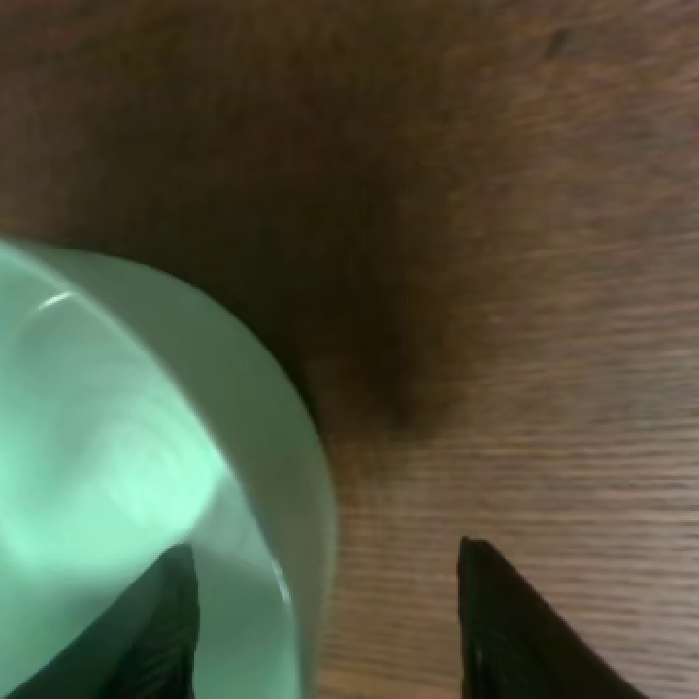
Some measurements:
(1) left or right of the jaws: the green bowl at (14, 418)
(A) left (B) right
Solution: A
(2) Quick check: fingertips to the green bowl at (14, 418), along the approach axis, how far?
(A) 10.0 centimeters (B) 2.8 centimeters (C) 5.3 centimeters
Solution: C
